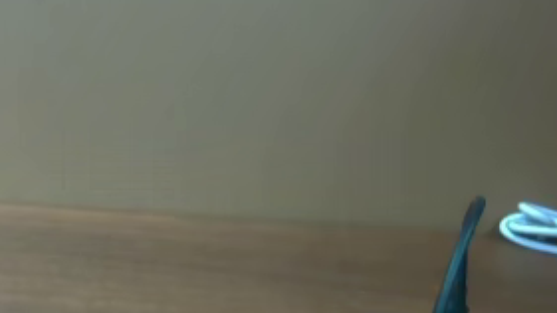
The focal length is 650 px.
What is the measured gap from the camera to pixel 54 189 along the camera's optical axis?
61.2cm

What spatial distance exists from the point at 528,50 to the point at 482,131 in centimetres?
7.9

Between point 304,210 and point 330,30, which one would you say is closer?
point 330,30

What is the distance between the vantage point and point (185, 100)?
0.601 meters

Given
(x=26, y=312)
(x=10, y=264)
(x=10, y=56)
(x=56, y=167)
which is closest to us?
(x=26, y=312)

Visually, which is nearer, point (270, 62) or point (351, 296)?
point (351, 296)

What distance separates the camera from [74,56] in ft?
1.885

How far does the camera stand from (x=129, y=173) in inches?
24.29

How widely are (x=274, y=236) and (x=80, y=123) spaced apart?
0.696ft

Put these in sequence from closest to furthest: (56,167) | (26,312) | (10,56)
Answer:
1. (26,312)
2. (10,56)
3. (56,167)

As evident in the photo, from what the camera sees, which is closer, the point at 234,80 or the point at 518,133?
the point at 234,80

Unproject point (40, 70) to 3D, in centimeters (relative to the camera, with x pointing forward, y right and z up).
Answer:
(57.4, -21.8, 8.0)

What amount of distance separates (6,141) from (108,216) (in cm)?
12.1

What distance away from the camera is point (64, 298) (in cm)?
45.9

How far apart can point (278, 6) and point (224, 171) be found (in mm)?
158

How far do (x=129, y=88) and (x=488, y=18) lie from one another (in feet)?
1.053

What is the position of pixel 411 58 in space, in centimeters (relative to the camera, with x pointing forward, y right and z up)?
(61.7, 11.5, 8.5)

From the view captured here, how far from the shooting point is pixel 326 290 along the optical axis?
525 millimetres

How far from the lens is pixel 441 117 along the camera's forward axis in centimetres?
63.9

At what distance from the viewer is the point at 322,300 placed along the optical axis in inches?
20.06

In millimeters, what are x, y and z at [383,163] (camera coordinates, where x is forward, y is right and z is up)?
(647, 98, -8)

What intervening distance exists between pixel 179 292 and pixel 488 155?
1.105ft

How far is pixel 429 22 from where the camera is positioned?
608 millimetres
